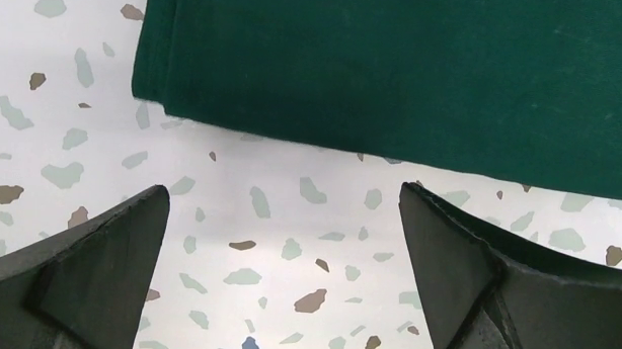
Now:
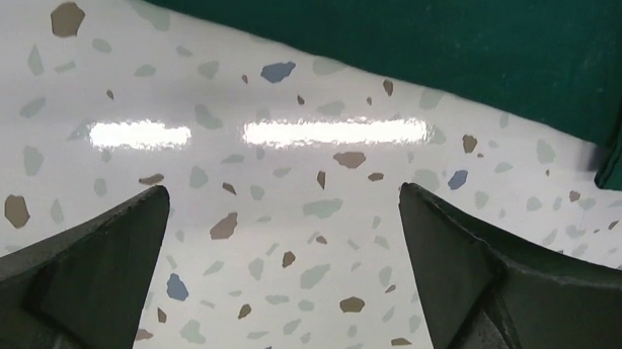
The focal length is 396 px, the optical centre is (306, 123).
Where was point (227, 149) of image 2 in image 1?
[328, 225]
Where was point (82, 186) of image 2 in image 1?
[172, 241]
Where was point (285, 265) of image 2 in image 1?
[368, 348]
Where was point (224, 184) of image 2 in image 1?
[318, 260]
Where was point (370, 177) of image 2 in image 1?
hidden
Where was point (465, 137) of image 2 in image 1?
[612, 248]
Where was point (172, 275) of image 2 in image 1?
[248, 338]
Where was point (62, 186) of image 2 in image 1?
hidden
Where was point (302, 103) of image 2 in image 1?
hidden
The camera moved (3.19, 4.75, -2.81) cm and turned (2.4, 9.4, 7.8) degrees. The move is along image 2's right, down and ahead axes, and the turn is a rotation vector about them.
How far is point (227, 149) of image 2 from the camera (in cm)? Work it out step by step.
Match in image 1: (328, 225)
Lens distortion: small
With the camera's turn undone = (328, 225) rotated by (-2.4, -9.4, -7.8) degrees = (278, 243)
Parallax in y = 243 - 149 = 94 px
Pixels from centre = 243 - 123 = 120 px
Depth = (focal length × move down - pixels from centre × move ahead) / parallax = (396 × 4.75 - 120 × (-2.81)) / 94 = (1881 - (-337.2)) / 94 = 2218.2 / 94 = 23.6 cm
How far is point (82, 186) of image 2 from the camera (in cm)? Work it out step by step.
Match in image 1: (172, 241)
Lens distortion: small
With the camera's turn undone = (172, 241) rotated by (-2.4, -9.4, -7.8) degrees = (113, 292)
Parallax in y = 292 - 186 = 106 px
Pixels from centre = 292 - 123 = 169 px
Depth = (focal length × move down - pixels from centre × move ahead) / parallax = (396 × 4.75 - 169 × (-2.81)) / 106 = (1881 - (-474.89)) / 106 = 2355.89 / 106 = 22.2 cm
